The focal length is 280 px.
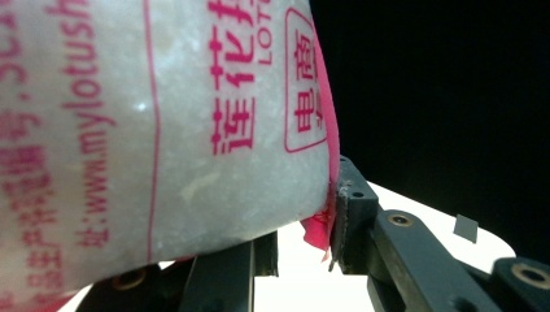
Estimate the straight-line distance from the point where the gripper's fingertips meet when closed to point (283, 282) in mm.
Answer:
107

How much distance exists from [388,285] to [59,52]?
0.272 feet

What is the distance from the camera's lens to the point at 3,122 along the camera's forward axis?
0.124 ft

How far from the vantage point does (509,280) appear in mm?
56

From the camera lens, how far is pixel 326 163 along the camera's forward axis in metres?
0.076

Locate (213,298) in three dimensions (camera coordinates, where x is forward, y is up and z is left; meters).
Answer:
(0.050, -0.025, 0.011)

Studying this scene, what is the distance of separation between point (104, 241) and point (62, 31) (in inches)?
1.31

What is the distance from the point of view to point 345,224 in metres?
0.077

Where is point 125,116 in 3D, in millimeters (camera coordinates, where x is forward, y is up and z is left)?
(42, 6, 23)

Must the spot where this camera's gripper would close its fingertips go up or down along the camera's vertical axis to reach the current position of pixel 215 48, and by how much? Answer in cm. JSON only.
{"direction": "up", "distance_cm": 2.5}

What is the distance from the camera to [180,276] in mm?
62

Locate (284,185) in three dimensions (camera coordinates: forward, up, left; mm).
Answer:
(66, -7, -2)

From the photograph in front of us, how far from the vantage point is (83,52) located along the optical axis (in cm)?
3.8

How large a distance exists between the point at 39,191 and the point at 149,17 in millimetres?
31

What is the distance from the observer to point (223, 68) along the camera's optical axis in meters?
0.049

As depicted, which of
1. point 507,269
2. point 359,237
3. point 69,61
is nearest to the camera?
point 69,61

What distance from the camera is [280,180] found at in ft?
0.211

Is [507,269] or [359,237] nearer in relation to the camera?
[507,269]

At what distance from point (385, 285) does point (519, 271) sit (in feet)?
0.093

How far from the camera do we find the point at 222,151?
2.10 inches

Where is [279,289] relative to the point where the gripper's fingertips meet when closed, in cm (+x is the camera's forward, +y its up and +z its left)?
(6.9, -7.9, 0.7)

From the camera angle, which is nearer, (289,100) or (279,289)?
(289,100)

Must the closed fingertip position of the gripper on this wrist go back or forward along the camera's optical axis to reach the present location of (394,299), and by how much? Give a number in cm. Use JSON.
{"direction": "back", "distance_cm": 4.5}

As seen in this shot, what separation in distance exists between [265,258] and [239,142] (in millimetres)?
39

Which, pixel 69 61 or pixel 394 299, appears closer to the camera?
pixel 69 61

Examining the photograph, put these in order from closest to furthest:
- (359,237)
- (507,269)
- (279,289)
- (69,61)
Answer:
(69,61), (507,269), (359,237), (279,289)
